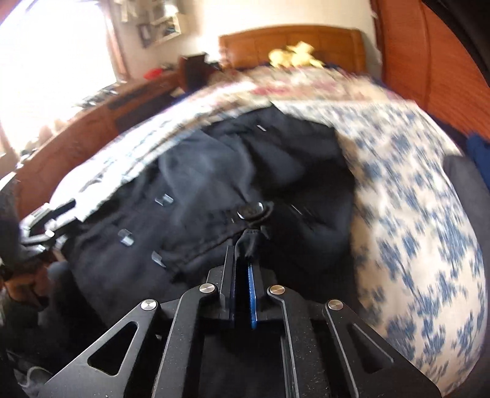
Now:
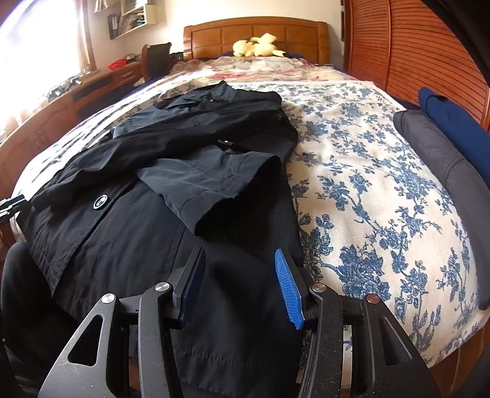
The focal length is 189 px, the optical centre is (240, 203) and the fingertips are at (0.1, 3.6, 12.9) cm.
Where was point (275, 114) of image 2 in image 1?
[334, 156]
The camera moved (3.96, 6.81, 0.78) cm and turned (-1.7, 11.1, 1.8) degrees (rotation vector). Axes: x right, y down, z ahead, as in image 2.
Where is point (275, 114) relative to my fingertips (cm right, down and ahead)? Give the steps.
Same point in image 1: (334, 156)
Lens distortion: too large to triangulate
Depth ≈ 29.8 cm
Right of the camera ≈ 6.2 cm
Down from the camera ≈ -15.4 cm
Offset = (right, down, depth) - fingertips = (6.2, -15.4, 29.8) - (0.1, 3.6, 12.9) = (6.1, -19.0, 16.9) cm
Is that point where the fingertips would close? no
